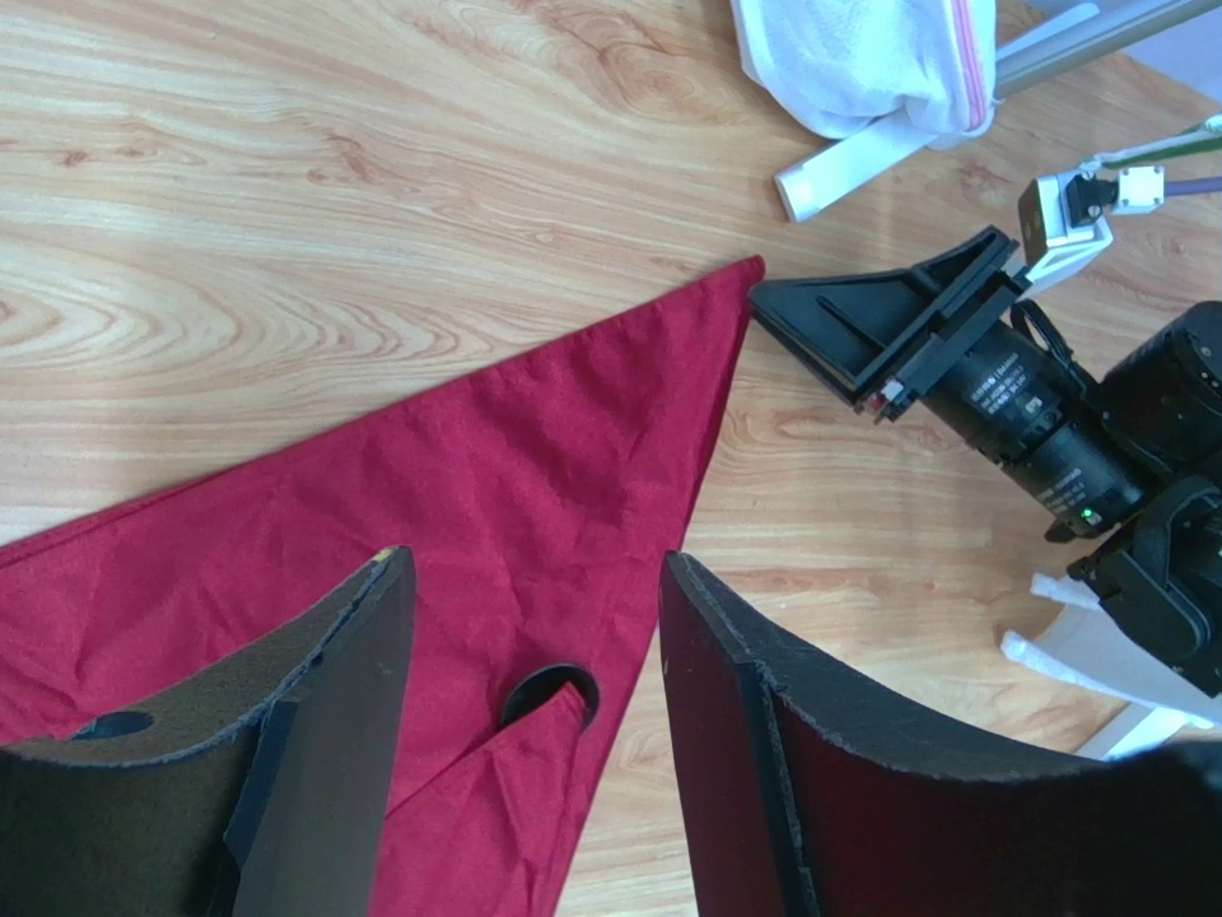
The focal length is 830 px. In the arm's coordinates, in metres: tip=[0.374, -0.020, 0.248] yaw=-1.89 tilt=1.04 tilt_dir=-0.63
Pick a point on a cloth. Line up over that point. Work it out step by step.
Cloth: pixel (853, 59)
Spot straight below the gripper: (291, 552)
Error right in the picture ≈ 0.263 m
Error up in the picture ≈ 0.259 m
Picture right, in the arm's axes = (cos(yaw), sin(yaw)) = (cos(-1.89), sin(-1.89)) = (-0.314, -0.949)
Picture up, in the arm's axes = (-sin(yaw), cos(yaw)) = (0.949, -0.314)
Move = error right · picture right + error up · picture up = 0.263 · (-0.314, -0.949) + 0.259 · (0.949, -0.314) = (0.163, -0.331) m
New position = tip + move = (0.374, -0.020) + (0.163, -0.331) = (0.537, -0.351) m
Distance to move = √(0.163² + (-0.331)²) = 0.369 m
Lined up already (within 0.02 m)? 0.369 ≥ 0.02, so no
